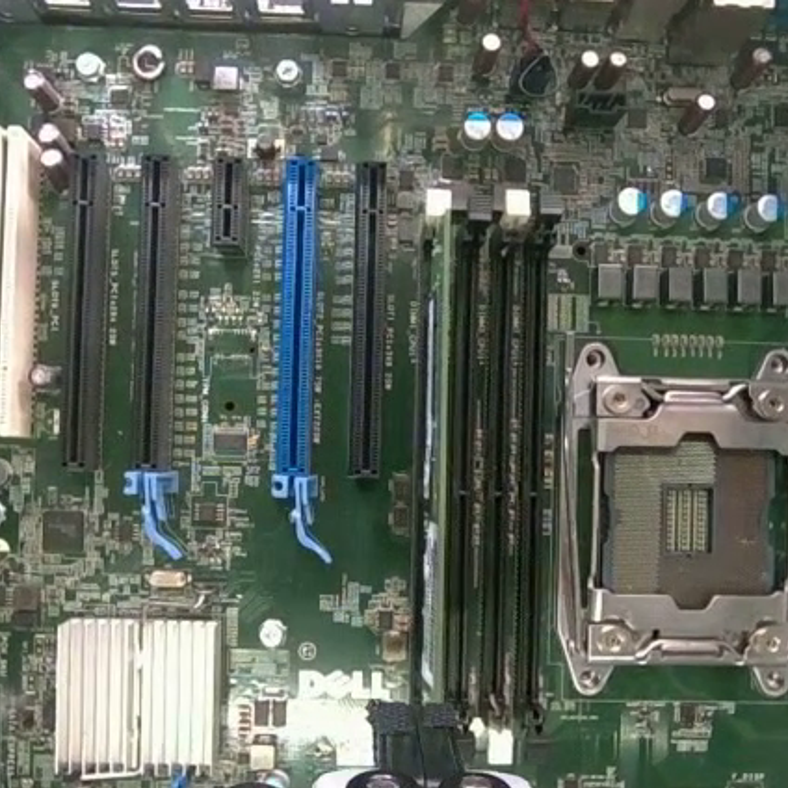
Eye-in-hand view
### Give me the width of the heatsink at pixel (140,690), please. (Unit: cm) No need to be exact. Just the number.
5

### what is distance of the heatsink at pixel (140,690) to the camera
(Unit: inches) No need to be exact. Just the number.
8

